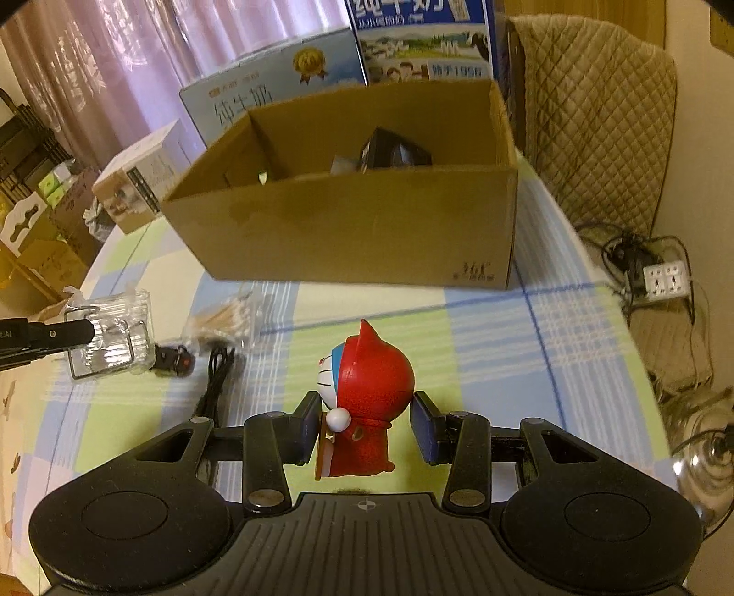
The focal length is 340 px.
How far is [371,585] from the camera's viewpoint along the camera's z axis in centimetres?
3.8

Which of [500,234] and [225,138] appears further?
[225,138]

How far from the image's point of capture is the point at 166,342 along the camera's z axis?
1.185 ft

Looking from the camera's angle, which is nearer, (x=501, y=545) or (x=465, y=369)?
(x=501, y=545)

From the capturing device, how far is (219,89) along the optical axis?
39.5 cm

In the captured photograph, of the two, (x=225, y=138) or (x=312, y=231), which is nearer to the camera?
(x=312, y=231)

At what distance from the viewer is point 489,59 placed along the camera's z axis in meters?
0.355

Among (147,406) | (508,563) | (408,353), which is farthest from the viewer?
(147,406)

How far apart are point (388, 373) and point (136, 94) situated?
1.754 m

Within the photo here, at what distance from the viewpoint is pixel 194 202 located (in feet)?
0.923

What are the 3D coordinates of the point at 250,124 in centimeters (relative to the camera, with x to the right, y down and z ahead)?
(-16.3, -27.0, 40.8)

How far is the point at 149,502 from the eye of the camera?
4.8 cm

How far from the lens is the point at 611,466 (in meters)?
0.057

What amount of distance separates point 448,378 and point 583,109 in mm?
579

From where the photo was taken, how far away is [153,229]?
1.756 ft

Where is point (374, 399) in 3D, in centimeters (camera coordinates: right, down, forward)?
(0.3, 3.1, 12.7)

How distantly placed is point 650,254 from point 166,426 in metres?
0.989

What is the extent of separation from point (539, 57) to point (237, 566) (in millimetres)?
675

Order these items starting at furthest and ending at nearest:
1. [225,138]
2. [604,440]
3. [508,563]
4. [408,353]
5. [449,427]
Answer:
[225,138] > [408,353] > [604,440] > [449,427] > [508,563]

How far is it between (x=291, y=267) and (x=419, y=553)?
0.319 m

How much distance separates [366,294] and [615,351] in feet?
0.787

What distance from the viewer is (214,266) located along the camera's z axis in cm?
37.1

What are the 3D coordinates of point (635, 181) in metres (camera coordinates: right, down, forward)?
(0.611, -0.310, 0.557)
